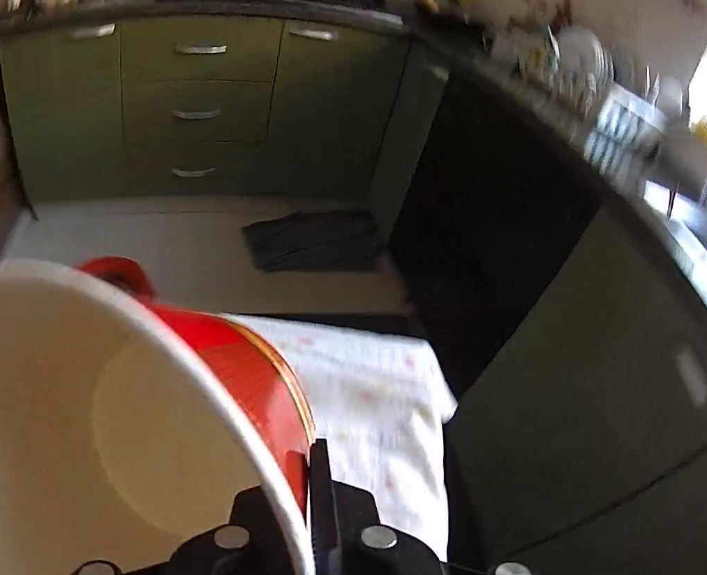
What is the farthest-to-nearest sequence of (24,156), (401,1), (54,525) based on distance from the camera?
(401,1)
(24,156)
(54,525)

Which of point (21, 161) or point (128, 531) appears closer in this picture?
point (128, 531)

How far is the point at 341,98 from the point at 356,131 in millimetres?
136

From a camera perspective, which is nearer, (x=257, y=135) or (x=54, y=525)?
(x=54, y=525)

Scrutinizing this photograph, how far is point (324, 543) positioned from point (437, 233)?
1067mm

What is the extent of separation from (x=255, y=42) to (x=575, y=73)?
34.13 inches

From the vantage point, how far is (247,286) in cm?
125.3

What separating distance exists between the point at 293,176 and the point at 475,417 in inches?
39.28

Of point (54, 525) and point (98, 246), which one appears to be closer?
point (54, 525)

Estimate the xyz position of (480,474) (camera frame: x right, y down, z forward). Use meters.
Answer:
(0.289, 0.397, 0.853)

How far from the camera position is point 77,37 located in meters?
0.90

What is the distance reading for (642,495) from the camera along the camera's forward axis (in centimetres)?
46.2

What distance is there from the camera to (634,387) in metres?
0.52

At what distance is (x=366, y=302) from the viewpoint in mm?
1324

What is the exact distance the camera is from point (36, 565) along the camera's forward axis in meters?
0.09

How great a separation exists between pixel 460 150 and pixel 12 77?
4.296 feet

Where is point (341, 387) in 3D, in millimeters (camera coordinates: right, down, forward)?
(-7, 62, 266)

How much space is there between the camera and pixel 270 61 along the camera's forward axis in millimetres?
1146

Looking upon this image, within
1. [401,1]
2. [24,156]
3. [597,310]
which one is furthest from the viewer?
[401,1]

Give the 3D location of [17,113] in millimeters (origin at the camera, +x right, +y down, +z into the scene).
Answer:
(-1032, -614, 985)

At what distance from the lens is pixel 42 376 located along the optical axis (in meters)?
0.11

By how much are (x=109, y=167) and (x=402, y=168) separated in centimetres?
95.1

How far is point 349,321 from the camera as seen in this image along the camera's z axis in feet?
4.10
